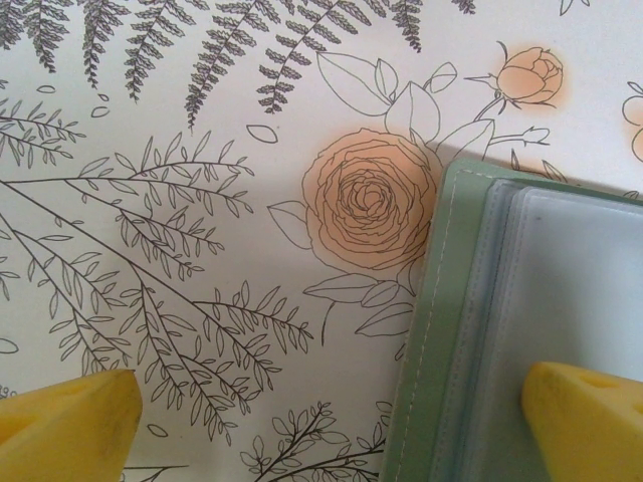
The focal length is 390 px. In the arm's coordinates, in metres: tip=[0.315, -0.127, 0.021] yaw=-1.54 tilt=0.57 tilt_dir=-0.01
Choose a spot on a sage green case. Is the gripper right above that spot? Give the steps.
Sage green case: at (412, 457)
Going straight down, the gripper lands at: (331, 375)
Error right in the image ~ 0.020 m
Error up in the image ~ -0.021 m
Image right, in the arm's axes = (cos(yaw), sin(yaw)) = (cos(-1.54), sin(-1.54)) = (0.031, -1.000)
Image up, in the arm's axes = (-sin(yaw), cos(yaw)) = (1.000, 0.031)
Move = error right * image right + error up * image up = 0.020 * (0.031, -1.000) + (-0.021) * (1.000, 0.031) = (-0.020, -0.021) m
Target = tip + move = (0.315, -0.127) + (-0.020, -0.021) = (0.295, -0.148) m
Distance to move = sqrt((-0.020)**2 + (-0.021)**2) = 0.029 m
Lined up (within 0.02 m)? 0.029 >= 0.02, so no
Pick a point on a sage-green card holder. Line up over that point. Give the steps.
Sage-green card holder: at (509, 228)
Going straight down, the gripper lands at: (331, 375)
Error right in the image ~ 0.043 m
Error up in the image ~ 0.037 m
Image right, in the arm's axes = (cos(yaw), sin(yaw)) = (cos(-1.54), sin(-1.54)) = (0.031, -1.000)
Image up, in the arm's axes = (-sin(yaw), cos(yaw)) = (1.000, 0.031)
Move = error right * image right + error up * image up = 0.043 * (0.031, -1.000) + 0.037 * (1.000, 0.031) = (0.038, -0.042) m
Target = tip + move = (0.315, -0.127) + (0.038, -0.042) = (0.353, -0.169) m
Distance to move = sqrt(0.038**2 + (-0.042)**2) = 0.057 m
Lined up before the move (within 0.02 m)? 0.057 >= 0.02, so no
